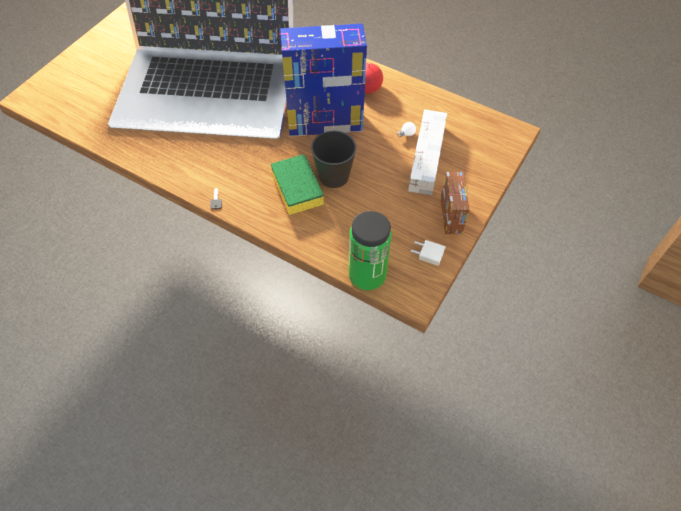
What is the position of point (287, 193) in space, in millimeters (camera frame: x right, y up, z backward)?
(-95, 112, -1133)

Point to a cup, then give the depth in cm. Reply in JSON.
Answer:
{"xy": [333, 152], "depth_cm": 118.2}

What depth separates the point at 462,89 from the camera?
2.661 meters

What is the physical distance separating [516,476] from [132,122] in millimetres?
1400

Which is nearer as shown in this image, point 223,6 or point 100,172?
point 223,6

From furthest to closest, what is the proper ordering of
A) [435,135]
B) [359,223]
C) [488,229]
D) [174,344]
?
[488,229] → [174,344] → [435,135] → [359,223]

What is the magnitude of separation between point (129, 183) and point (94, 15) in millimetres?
1053

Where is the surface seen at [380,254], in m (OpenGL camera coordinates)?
(0.062, 0.002, -0.967)

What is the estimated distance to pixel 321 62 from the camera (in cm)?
110.1

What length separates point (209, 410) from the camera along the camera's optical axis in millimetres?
1905

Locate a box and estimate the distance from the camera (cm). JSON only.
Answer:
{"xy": [428, 152], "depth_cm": 117.5}

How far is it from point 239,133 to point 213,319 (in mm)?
974

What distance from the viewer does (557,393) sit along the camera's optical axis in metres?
1.940

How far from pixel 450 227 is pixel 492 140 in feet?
0.821

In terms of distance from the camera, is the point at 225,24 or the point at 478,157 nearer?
the point at 478,157

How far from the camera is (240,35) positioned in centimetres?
132.2

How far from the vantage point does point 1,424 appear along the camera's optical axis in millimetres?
1879

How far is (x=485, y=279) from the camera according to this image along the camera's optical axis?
84.99 inches

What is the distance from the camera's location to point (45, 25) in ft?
9.424
